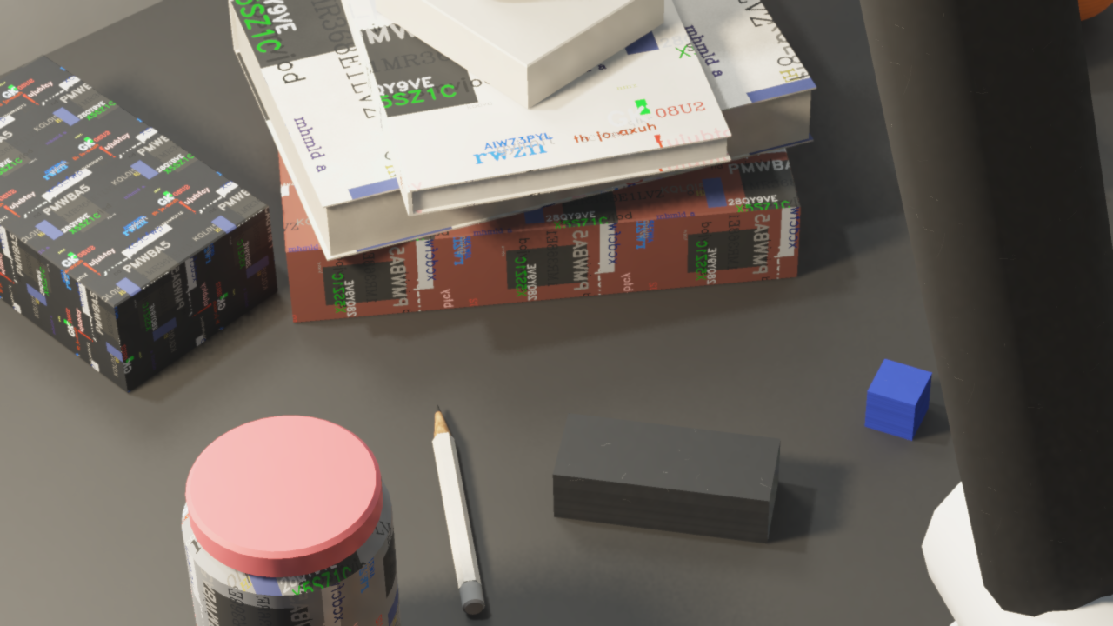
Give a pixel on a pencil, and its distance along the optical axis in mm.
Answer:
(457, 518), 1363 mm

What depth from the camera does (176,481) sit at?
139.6cm

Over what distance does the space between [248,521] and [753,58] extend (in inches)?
16.14

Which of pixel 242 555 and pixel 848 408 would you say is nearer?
pixel 242 555

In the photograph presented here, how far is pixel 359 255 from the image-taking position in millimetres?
1444

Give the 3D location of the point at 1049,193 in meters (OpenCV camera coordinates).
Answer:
(0.161, -0.039, 0.995)

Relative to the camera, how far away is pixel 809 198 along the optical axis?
1529 millimetres

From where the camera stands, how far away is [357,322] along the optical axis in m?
1.470

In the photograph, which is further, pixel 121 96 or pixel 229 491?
pixel 121 96

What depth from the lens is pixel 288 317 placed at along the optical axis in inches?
57.99

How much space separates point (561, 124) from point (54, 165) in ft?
0.820

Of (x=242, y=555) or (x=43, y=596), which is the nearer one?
(x=242, y=555)

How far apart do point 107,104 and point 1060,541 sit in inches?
23.07

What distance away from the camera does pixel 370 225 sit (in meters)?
1.428

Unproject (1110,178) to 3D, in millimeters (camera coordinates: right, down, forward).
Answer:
(280, -68, 1537)

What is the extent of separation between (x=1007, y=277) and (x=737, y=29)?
498 mm

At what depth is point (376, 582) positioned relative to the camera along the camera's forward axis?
1.225 m

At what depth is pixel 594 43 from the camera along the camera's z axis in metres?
1.442
